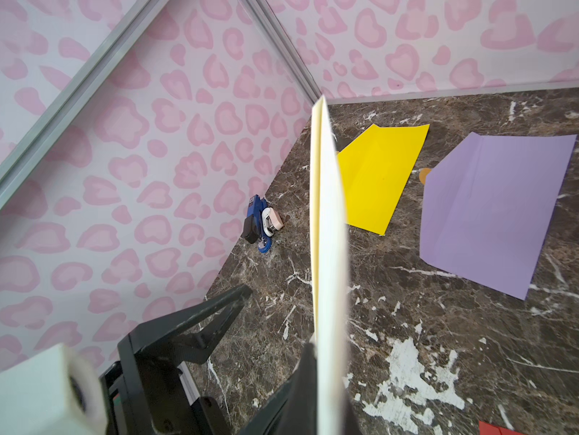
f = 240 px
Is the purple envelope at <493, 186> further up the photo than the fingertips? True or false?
True.

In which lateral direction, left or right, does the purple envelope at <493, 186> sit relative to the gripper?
I'm going with right.

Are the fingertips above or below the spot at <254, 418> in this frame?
In the frame, the fingertips are above the spot at <254, 418>.

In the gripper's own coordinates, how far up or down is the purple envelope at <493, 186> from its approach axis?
The gripper should go 3.2 cm down.

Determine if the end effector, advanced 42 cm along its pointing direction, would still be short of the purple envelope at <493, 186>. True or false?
false

